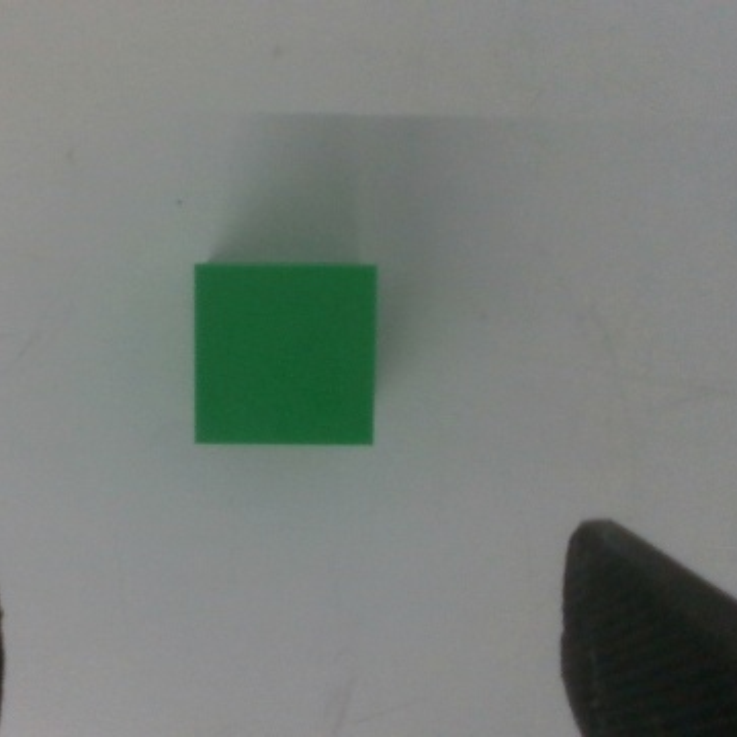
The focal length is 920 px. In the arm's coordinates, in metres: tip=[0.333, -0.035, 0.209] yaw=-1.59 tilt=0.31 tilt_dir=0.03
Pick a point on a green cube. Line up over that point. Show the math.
Green cube: pixel (287, 353)
Where the gripper would land: (290, 443)
Error right in the image ≈ 0.001 m
Error up in the image ≈ 0.024 m
Image right, in the arm's axes = (cos(yaw), sin(yaw)) = (cos(-1.59), sin(-1.59)) = (-0.019, -1.000)
Image up, in the arm's axes = (-sin(yaw), cos(yaw)) = (1.000, -0.019)
Move = error right × image right + error up × image up = 0.001 × (-0.019, -1.000) + 0.024 × (1.000, -0.019) = (0.024, -0.001) m
Target = tip + move = (0.333, -0.035) + (0.024, -0.001) = (0.357, -0.036) m
Distance to move = √(0.024² + (-0.001)²) = 0.024 m
Lined up already (within 0.02 m)? 0.024 ≥ 0.02, so no
